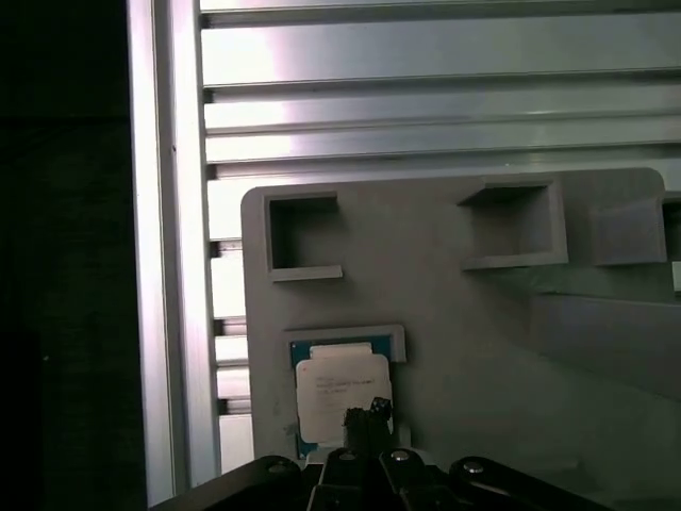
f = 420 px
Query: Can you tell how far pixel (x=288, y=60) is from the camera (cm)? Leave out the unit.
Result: 22
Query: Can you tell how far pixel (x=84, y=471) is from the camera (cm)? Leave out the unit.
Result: 102
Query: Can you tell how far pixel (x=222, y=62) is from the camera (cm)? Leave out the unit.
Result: 22
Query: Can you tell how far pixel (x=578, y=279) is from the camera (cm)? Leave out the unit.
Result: 21
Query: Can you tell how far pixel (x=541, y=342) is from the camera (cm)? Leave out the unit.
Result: 21
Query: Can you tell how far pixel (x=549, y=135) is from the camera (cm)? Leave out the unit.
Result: 22
